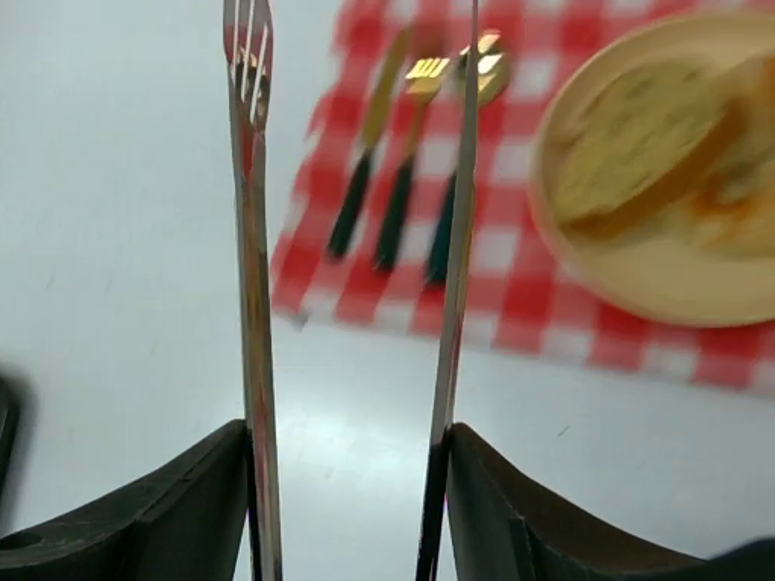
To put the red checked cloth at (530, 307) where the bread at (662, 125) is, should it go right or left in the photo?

right

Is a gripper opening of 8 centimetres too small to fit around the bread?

Yep

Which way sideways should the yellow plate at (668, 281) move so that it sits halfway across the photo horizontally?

left

